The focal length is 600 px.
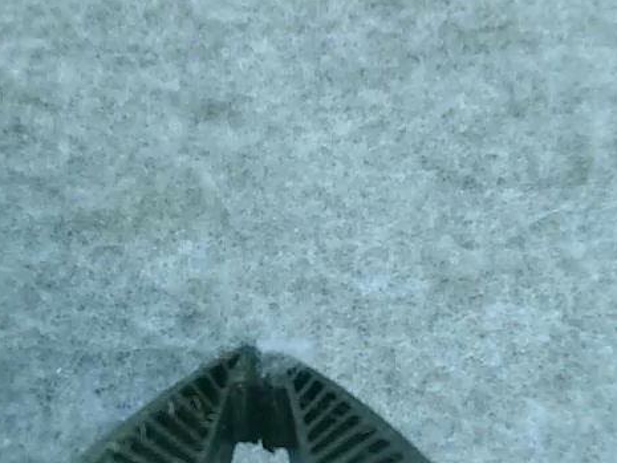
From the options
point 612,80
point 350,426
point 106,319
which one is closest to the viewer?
point 350,426

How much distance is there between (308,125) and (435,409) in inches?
3.19

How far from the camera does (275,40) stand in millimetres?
173

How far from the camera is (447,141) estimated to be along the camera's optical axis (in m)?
0.16

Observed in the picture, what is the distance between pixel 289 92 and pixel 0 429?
0.371ft

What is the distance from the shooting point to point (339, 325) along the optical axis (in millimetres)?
149

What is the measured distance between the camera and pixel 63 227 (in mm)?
156

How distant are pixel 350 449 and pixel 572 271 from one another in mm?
86

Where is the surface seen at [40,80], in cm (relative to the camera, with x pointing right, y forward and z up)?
(-7.6, 17.0, 4.3)

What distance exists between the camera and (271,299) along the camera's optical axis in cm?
15.0

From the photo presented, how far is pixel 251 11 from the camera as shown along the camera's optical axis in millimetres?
176

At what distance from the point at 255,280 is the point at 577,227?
84mm

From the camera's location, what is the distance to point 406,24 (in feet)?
0.57

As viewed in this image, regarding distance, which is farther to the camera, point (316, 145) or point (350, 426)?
point (316, 145)

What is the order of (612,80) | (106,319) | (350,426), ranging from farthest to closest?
(612,80) → (106,319) → (350,426)

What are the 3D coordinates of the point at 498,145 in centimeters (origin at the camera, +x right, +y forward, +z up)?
(5.1, 16.3, 2.3)

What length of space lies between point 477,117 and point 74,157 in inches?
4.32

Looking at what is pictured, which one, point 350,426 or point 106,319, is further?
point 106,319

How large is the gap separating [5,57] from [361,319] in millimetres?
125

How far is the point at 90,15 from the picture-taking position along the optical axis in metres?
0.18

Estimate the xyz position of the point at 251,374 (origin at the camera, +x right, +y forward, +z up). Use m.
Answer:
(-0.012, 0.120, -0.029)

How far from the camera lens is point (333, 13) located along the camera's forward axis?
0.18 metres

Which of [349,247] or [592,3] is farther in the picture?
[592,3]
